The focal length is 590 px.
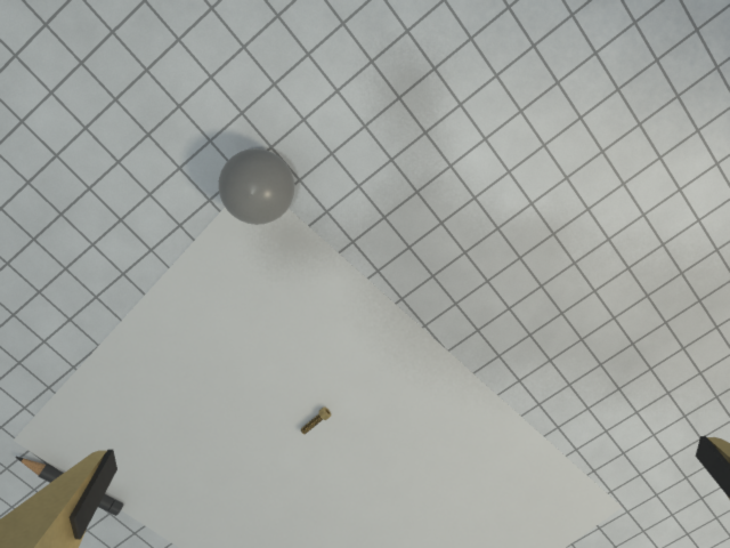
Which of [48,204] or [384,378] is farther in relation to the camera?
[384,378]

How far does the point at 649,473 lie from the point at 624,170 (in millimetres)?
261

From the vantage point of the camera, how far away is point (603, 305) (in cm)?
43.8

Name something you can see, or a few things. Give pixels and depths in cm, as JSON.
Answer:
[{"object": "pen", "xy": [51, 473], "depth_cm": 47.1}, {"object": "bolt", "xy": [316, 420], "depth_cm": 46.1}, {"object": "ball", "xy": [256, 186], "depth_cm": 35.2}]

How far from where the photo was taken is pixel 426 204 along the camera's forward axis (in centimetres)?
40.7

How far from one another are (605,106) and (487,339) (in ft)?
0.592

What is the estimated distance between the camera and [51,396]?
45.6 centimetres

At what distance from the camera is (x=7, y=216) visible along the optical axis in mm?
404

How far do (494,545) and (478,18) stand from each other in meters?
0.425

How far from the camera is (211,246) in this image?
41.4 cm

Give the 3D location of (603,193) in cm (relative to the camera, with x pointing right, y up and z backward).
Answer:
(16.4, 5.5, -40.7)

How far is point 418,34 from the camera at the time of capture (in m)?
0.367

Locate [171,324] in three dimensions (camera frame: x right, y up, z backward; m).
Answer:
(-0.142, -0.037, -0.435)

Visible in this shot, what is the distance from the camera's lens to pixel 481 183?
402 mm

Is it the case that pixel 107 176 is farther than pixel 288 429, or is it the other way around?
pixel 288 429

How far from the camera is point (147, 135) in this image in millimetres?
386

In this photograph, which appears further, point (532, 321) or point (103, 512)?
point (103, 512)

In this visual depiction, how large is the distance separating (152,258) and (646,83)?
13.75 inches
